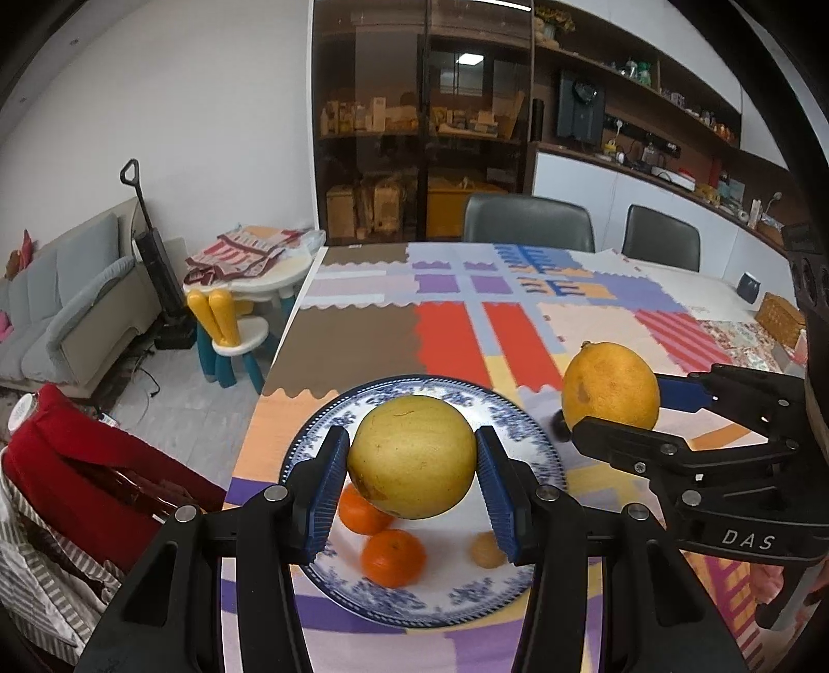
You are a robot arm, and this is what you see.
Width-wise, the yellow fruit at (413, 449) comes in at 44 millimeters.
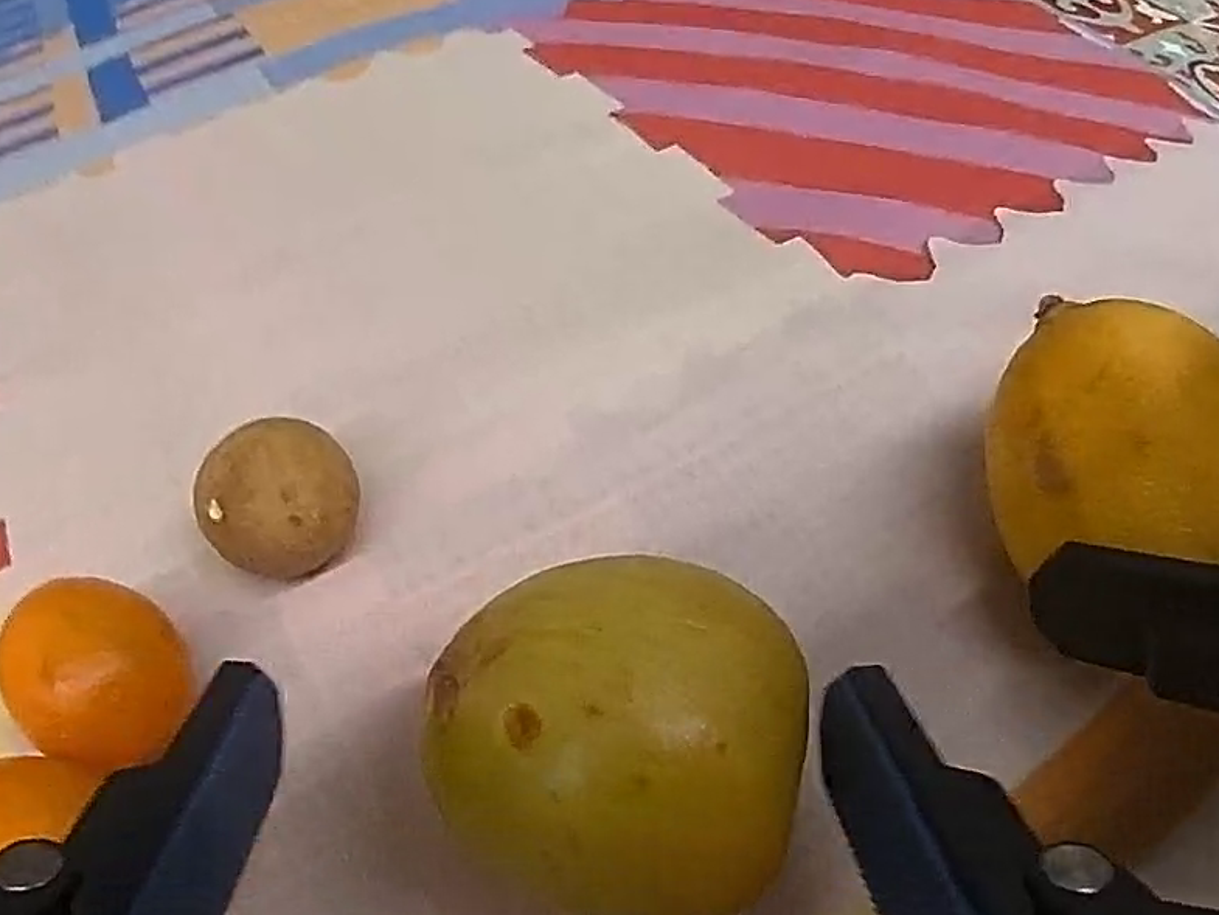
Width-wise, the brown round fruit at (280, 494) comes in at 29 millimeters.
